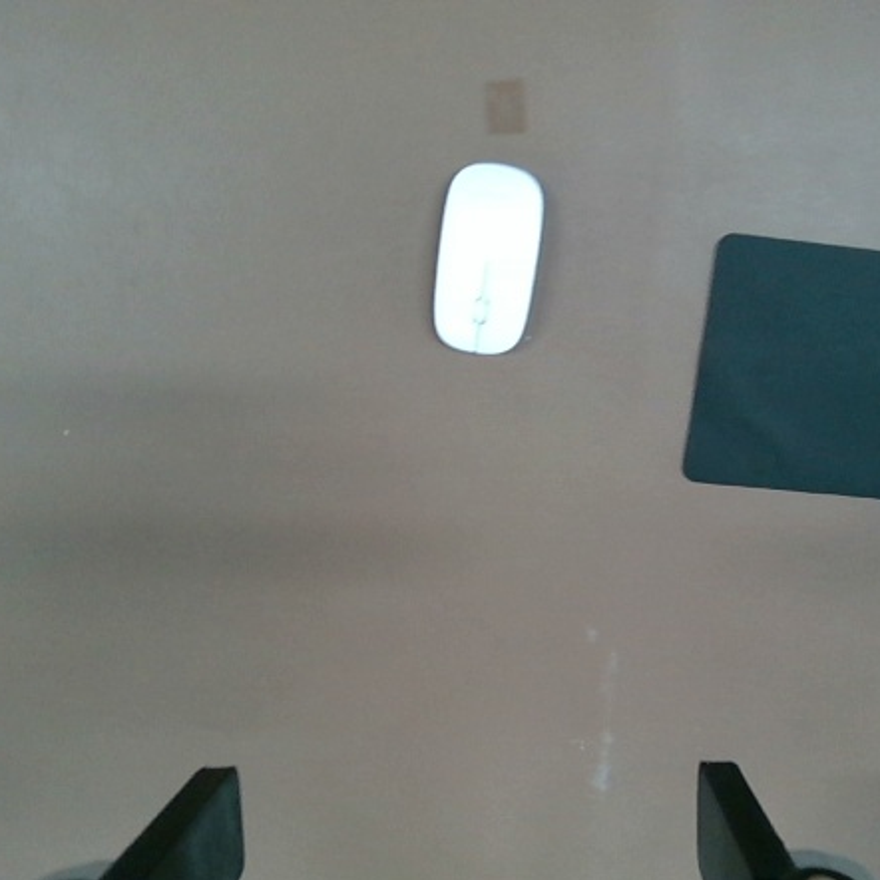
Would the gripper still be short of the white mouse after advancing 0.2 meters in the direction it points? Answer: Yes.
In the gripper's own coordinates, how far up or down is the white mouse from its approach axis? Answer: Up 0.192 meters.
